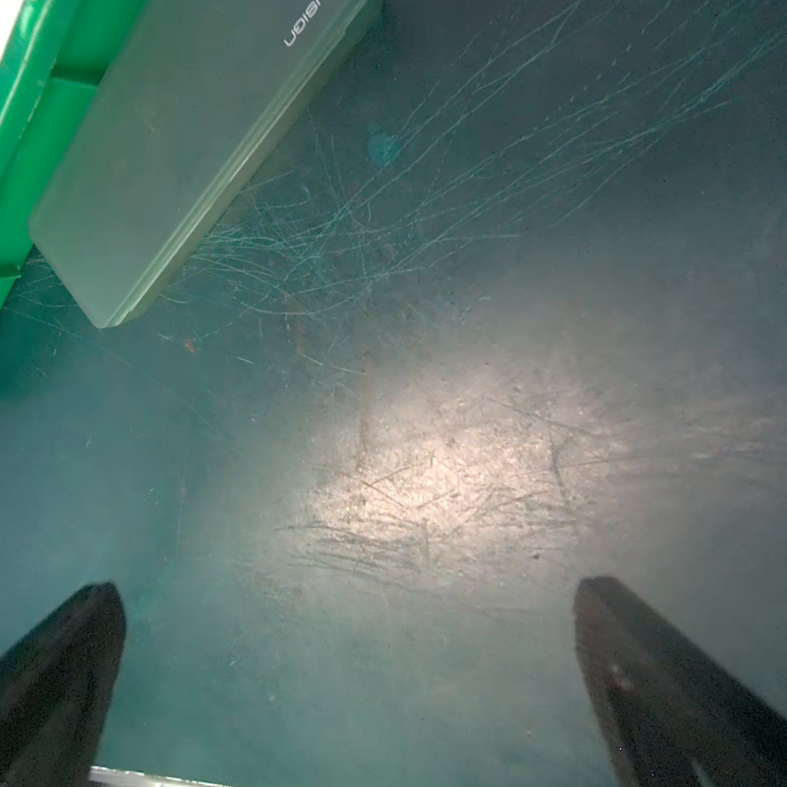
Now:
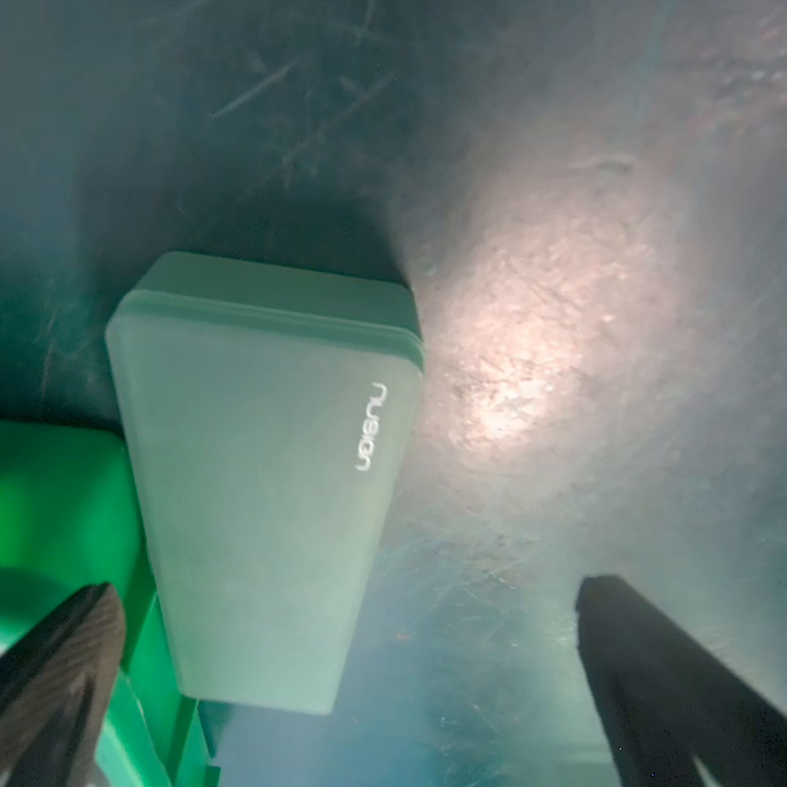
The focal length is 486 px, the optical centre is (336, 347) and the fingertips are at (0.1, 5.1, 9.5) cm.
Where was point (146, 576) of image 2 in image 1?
[100, 70]
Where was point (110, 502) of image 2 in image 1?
out of view
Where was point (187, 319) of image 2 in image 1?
out of view
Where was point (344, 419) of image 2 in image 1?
out of view
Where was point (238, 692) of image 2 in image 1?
[64, 247]
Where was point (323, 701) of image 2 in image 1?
[112, 313]
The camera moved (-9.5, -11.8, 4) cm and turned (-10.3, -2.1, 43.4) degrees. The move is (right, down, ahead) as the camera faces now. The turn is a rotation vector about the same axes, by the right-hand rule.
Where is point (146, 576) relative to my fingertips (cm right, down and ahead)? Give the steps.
In image 1: (100, 70)
Lens distortion: small, but non-square pixels can throw off triangulation
Depth ~ 15.4 cm
Right of the camera ~ -6.1 cm
Down from the camera ~ 6.8 cm
From the fingertips = (right, down, depth) - fingertips = (-6.1, 6.8, 15.4) - (0.1, 5.1, 9.5) = (-6.2, 1.7, 5.9) cm
Between the fingers? no
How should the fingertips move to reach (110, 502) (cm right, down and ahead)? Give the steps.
In image 1: out of view, so can't triangulate
Depth ~ 13.3 cm
Right of the camera ~ -6.2 cm
Down from the camera ~ 4.0 cm
From the fingertips = (right, down, depth) - fingertips = (-6.2, 4.0, 13.3) - (0.1, 5.1, 9.5) = (-6.3, -1.1, 3.8) cm
Between the fingers? no
